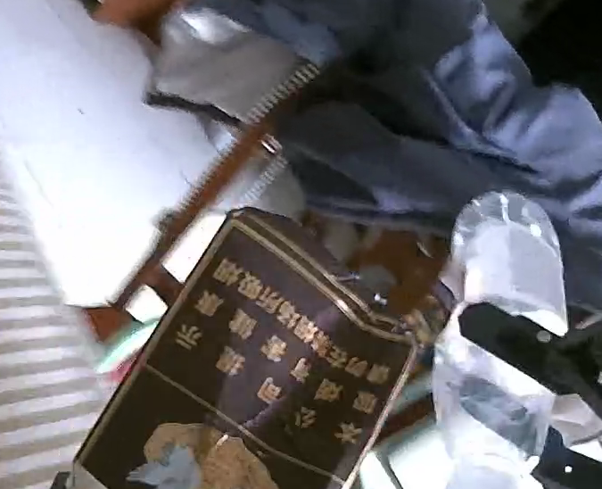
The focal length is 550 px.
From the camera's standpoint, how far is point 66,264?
123.4 cm

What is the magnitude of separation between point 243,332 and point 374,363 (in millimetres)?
26

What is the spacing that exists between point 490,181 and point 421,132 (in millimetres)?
78

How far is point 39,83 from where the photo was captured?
1.643 metres

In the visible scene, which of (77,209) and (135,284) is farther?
(77,209)

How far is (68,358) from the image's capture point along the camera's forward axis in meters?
0.191

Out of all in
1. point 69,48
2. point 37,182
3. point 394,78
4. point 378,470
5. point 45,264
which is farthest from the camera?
point 69,48

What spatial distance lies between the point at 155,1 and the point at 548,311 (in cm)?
258.5

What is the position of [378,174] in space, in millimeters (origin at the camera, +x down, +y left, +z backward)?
(-69, -76, -528)

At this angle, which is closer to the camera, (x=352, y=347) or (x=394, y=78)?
(x=352, y=347)

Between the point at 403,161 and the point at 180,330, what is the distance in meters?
0.437

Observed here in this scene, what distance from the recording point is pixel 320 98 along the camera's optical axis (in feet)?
1.847

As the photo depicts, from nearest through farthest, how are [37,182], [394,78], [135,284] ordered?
[394,78]
[135,284]
[37,182]

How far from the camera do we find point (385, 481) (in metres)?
1.514

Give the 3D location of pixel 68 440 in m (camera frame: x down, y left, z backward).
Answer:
(0.066, 0.080, -0.168)

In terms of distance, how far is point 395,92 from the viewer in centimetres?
51.6

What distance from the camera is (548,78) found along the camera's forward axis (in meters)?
3.167

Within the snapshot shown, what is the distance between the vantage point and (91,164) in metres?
1.548

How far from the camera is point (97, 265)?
1301 mm

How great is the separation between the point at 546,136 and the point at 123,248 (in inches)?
45.90

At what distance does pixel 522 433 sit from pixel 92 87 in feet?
6.455

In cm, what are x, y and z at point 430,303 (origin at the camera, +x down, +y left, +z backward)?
(6.0, -14.0, -58.1)
